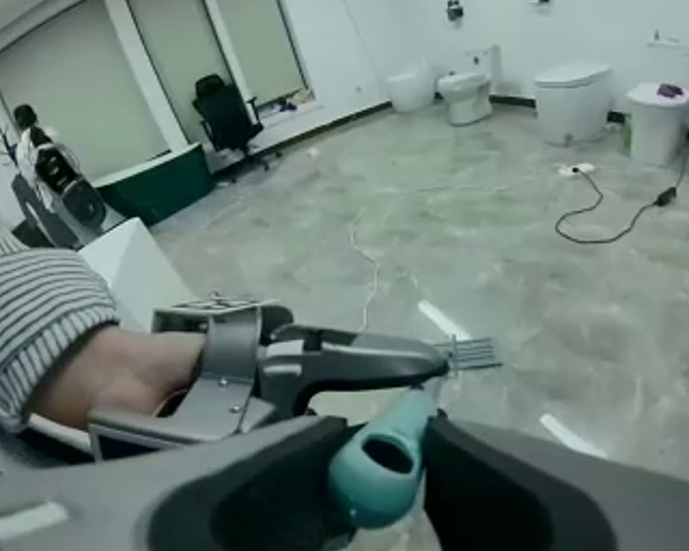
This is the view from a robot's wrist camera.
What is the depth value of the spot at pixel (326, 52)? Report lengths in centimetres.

Its depth is about 365.2 centimetres.

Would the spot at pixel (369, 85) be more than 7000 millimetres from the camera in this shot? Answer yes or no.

no

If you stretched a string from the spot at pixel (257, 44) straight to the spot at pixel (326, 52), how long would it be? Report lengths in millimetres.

They're about 868 millimetres apart.

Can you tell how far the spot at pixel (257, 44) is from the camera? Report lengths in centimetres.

I'd estimate 342.5 centimetres.

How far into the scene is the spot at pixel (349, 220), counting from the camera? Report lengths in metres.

About 1.960 metres.

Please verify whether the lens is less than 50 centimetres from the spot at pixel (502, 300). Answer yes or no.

no

